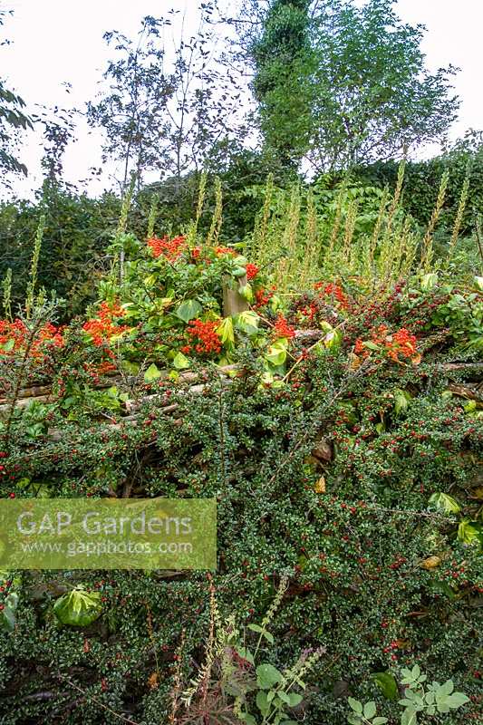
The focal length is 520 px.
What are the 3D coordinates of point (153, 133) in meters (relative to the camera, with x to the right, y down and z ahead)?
(-1.14, -2.96, 6.75)

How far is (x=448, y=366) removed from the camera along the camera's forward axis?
5.65 feet

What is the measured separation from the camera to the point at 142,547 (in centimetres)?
133

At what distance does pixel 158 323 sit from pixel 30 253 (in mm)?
4481

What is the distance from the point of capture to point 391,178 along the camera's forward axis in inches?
336

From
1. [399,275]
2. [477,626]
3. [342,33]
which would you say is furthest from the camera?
[342,33]

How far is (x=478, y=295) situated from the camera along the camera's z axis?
178cm

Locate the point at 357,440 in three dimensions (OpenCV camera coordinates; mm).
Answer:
(334, 226, 1500)

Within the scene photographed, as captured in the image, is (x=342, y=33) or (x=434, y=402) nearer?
(x=434, y=402)

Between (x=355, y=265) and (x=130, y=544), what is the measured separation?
2432mm

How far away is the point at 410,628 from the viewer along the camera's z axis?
1449 millimetres

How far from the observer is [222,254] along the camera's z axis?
1.80m

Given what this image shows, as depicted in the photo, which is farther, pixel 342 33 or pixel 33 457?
pixel 342 33

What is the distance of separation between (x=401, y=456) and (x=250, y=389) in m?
0.51

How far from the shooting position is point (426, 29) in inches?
363

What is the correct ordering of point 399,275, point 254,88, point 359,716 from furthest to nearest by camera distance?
point 254,88, point 399,275, point 359,716

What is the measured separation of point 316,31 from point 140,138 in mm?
6068

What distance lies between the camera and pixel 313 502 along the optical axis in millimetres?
1404

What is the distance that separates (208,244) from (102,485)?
1.39 m

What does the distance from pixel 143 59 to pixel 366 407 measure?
704 cm

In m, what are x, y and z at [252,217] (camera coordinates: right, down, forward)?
(0.14, -1.88, 6.73)

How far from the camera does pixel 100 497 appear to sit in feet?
4.45
